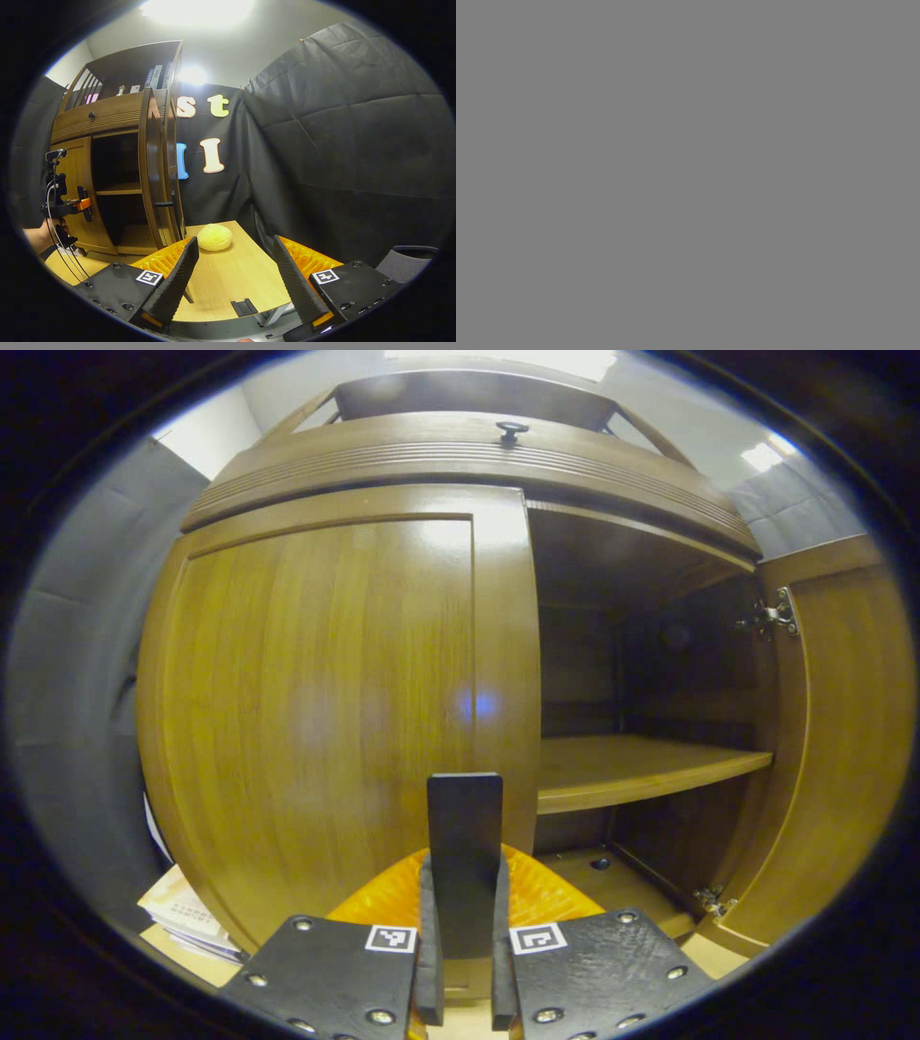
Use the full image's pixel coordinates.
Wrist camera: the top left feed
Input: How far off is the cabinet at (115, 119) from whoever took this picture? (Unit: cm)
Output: ~38.0cm
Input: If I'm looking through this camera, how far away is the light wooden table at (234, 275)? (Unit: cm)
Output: ~44.0cm
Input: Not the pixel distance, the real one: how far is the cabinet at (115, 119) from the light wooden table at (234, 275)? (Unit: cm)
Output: ~74.8cm
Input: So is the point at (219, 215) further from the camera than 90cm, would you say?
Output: yes
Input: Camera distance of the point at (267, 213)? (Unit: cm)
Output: ~100.8cm
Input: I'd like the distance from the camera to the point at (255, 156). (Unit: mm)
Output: ~1151mm
